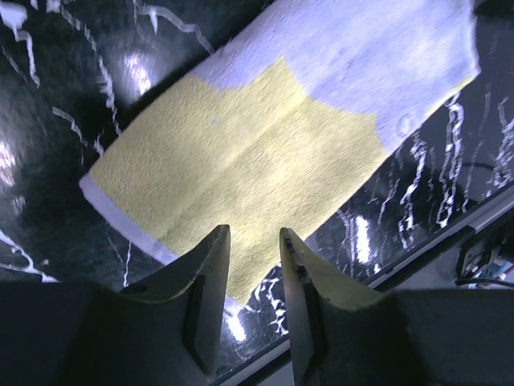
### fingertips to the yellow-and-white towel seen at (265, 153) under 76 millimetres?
Yes.

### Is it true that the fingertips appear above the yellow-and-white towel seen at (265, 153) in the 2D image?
No.

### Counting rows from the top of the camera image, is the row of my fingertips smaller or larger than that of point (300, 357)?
Smaller.

